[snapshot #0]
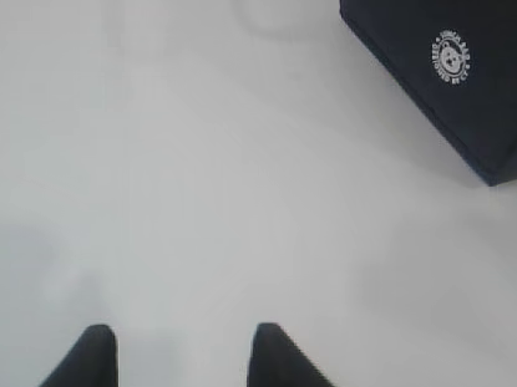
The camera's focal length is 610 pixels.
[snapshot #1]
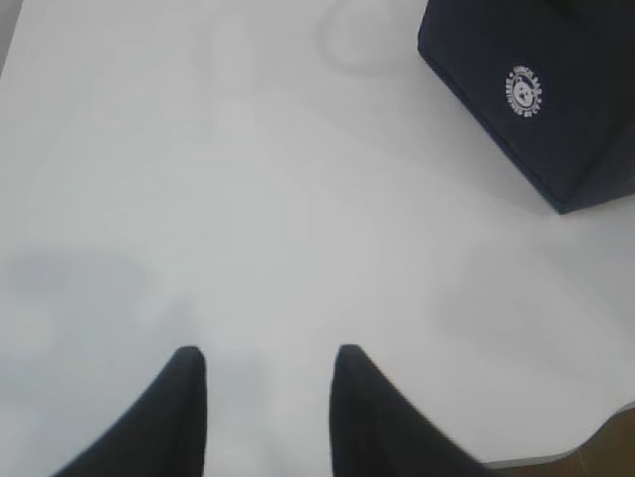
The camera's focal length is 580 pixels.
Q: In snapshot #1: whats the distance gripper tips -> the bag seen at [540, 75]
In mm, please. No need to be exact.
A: 342 mm
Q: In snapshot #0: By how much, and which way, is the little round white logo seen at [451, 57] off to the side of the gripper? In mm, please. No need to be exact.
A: 178 mm right
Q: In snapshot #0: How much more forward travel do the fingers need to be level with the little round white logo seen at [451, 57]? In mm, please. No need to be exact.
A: 308 mm
